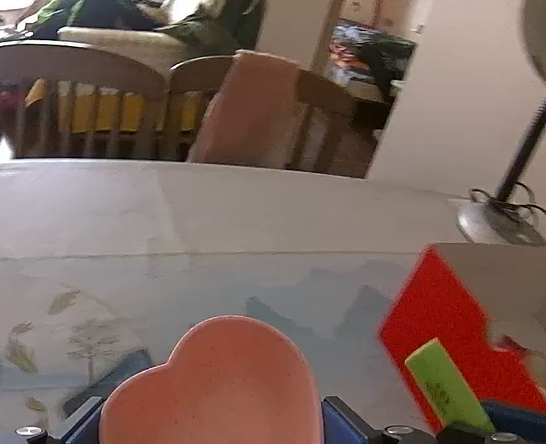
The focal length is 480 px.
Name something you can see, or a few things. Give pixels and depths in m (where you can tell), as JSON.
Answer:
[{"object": "pink heart-shaped dish", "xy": [213, 416], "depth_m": 0.136}, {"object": "table", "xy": [92, 225], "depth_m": 0.448}, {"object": "red open box", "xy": [443, 333]}]

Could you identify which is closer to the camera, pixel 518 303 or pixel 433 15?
pixel 518 303

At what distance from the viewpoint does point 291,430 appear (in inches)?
5.25

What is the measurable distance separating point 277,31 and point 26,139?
3.860ft

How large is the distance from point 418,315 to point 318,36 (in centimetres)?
195.0

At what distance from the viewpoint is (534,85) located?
846 millimetres

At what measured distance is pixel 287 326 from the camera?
0.409 meters

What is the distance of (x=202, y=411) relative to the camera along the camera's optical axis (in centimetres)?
13.7

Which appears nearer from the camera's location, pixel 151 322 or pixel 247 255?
pixel 151 322

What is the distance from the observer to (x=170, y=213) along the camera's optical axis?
0.503 metres

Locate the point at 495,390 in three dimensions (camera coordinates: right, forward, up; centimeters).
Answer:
(16.2, 29.9, -11.2)

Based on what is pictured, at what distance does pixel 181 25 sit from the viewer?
5.946ft

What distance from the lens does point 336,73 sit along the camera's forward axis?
3.424 metres

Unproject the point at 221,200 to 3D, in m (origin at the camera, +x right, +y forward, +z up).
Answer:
(-0.058, 0.551, 0.025)

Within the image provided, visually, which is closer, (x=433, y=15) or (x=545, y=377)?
(x=545, y=377)

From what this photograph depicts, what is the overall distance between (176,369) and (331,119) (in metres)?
1.048

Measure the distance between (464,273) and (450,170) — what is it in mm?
706

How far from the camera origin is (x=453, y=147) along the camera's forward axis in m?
1.061
